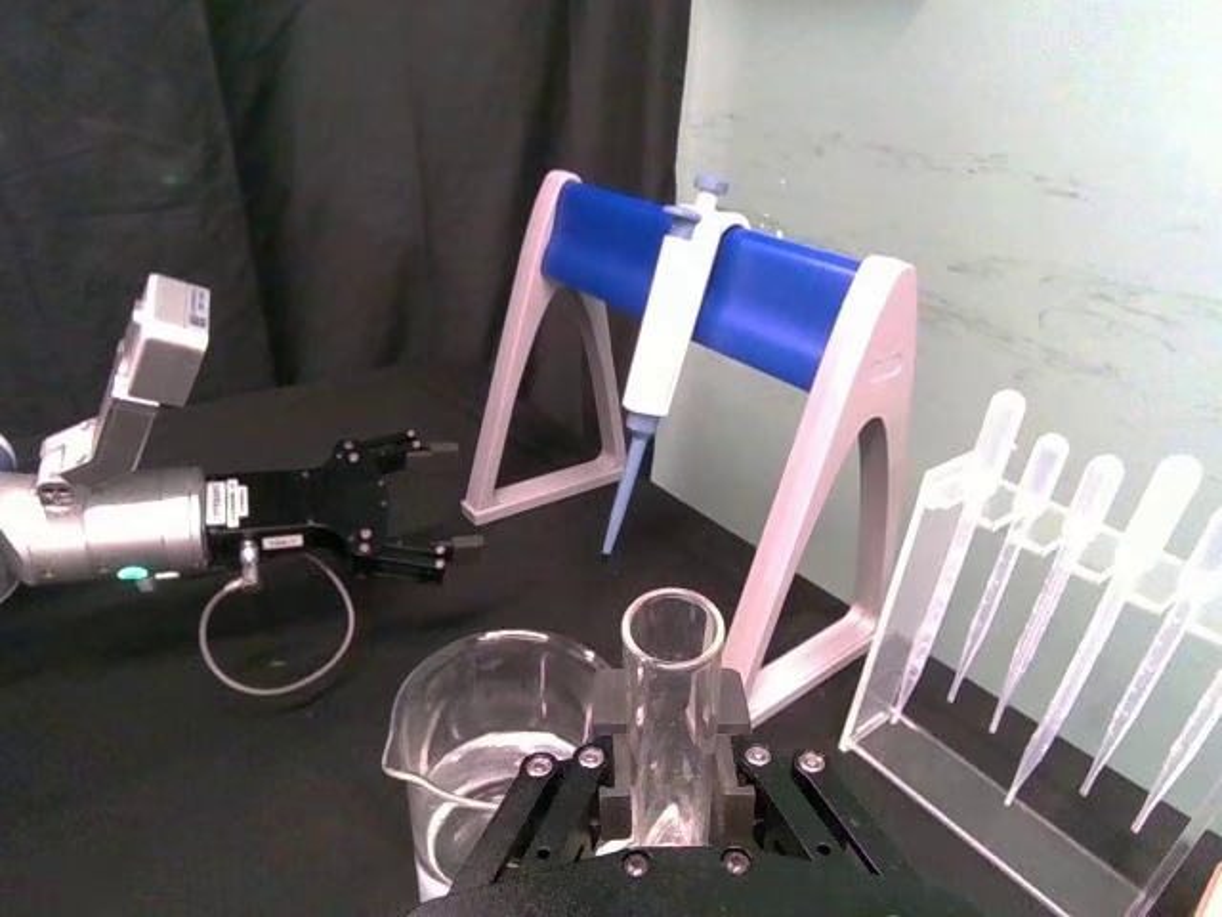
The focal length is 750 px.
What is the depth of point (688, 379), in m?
1.054
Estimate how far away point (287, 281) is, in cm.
79.9
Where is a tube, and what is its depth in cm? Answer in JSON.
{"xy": [673, 629], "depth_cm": 14.5}
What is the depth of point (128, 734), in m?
0.418
